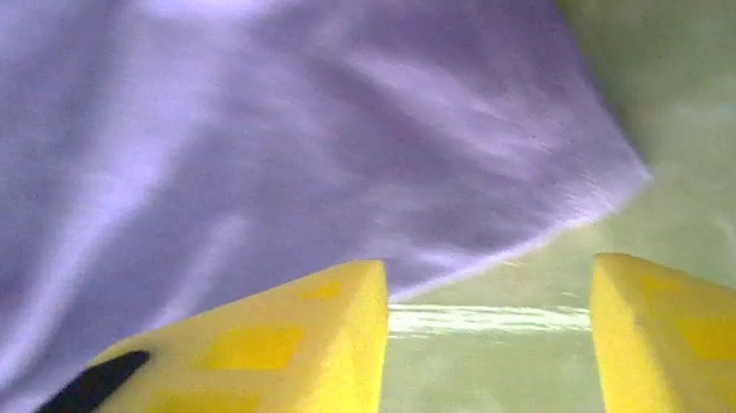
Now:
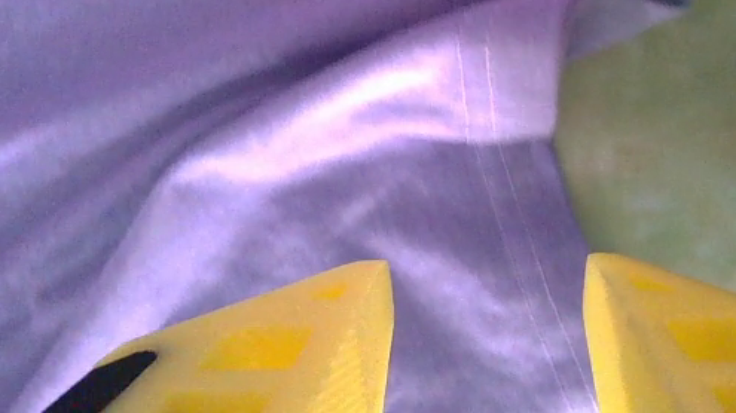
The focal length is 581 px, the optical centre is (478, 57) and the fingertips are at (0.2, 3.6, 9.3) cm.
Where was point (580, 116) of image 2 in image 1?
out of view
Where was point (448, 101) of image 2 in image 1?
out of view
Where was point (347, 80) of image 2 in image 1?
out of view
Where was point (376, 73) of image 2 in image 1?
out of view
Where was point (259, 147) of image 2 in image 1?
out of view
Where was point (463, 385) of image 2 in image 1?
[467, 194]
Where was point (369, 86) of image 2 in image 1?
out of view
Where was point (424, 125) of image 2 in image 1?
out of view
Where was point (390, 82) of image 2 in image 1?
out of view
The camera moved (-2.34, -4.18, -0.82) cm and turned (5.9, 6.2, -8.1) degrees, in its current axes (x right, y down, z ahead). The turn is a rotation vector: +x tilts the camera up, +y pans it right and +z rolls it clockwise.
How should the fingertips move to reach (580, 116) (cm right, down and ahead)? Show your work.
Match in image 1: out of view, so can't triangulate
Depth by eye ≈ 16.6 cm
Right of the camera = (x − centre x) × depth ÷ focal length = (580 − 478) × 16.6 ÷ 581 = 2.9 cm
Down from the camera = (y − centre y) × depth ÷ focal length = (116 − 57) × 16.6 ÷ 581 = 1.7 cm
Offset = (right, down, depth) − fingertips = (2.9, 1.7, 16.6) − (0.2, 3.6, 9.3) = (2.7, -1.9, 7.3) cm
Between the fingers? no
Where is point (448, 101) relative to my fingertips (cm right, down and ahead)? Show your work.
Match in image 1: out of view, so can't triangulate
Depth by eye ≈ 13.8 cm
Right of the camera = (x − centre x) × depth ÷ focal length = (448 − 478) × 13.8 ÷ 581 = -0.7 cm
Down from the camera = (y − centre y) × depth ÷ focal length = (101 − 57) × 13.8 ÷ 581 = 1.0 cm
Offset = (right, down, depth) − fingertips = (-0.7, 1.0, 13.8) − (0.2, 3.6, 9.3) = (-0.9, -2.6, 4.5) cm
Between the fingers? no
